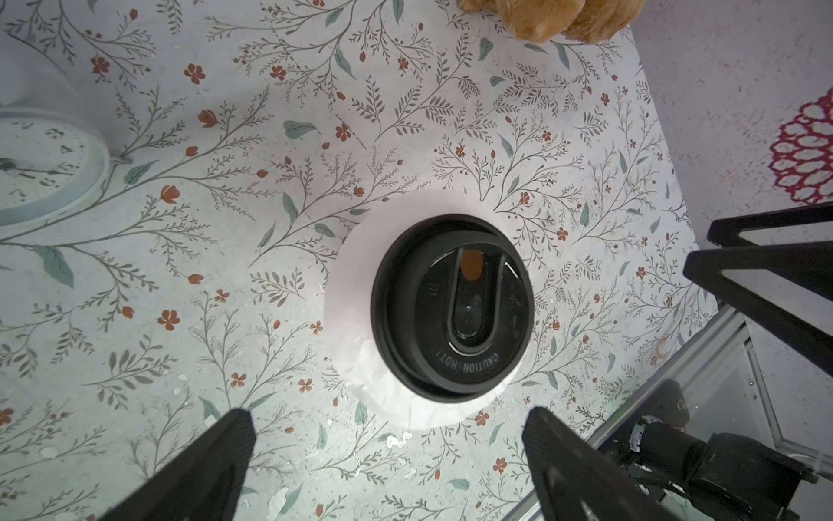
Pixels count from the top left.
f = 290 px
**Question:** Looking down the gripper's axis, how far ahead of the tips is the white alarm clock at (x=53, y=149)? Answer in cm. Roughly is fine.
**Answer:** 14 centimeters

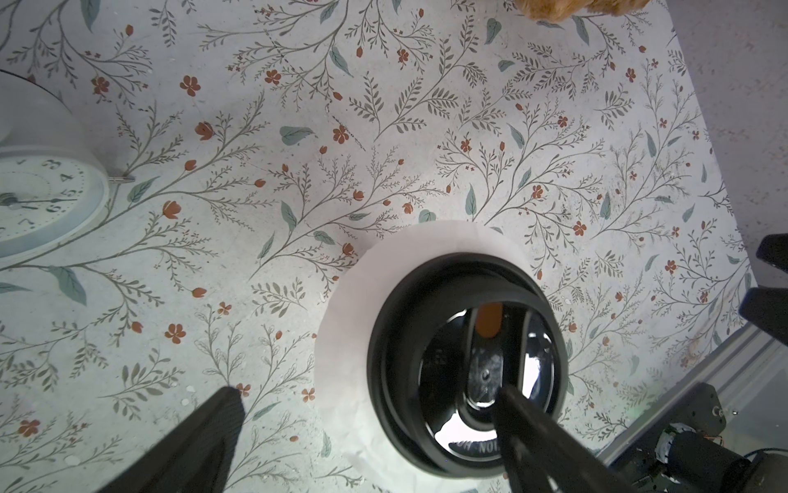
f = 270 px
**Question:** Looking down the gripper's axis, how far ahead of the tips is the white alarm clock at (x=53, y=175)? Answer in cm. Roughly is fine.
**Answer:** 12 centimeters

